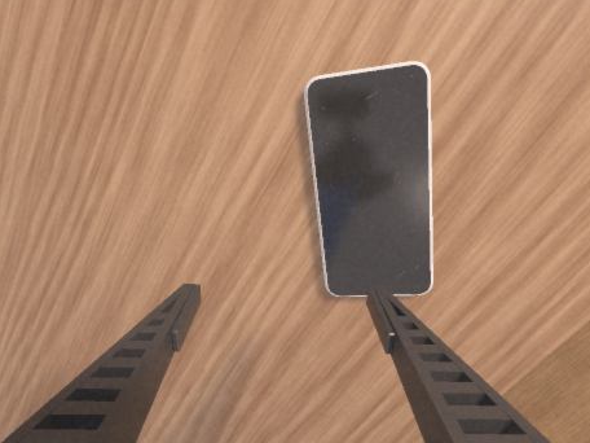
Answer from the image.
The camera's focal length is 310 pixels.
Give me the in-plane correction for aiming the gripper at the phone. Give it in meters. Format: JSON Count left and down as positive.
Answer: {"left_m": -0.052, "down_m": -0.032}
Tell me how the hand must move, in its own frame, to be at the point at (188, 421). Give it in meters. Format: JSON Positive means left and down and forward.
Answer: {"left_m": 0.087, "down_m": 0.197, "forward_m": 0.098}
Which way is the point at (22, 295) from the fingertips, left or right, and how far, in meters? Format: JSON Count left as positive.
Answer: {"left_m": 0.228}
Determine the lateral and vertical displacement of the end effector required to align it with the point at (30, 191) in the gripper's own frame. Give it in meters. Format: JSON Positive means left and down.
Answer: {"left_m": 0.195, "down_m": -0.010}
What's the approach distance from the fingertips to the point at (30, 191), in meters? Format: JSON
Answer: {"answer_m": 0.119}
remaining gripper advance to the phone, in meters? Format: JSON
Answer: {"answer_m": 0.069}
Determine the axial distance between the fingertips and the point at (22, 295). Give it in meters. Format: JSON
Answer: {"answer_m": 0.123}
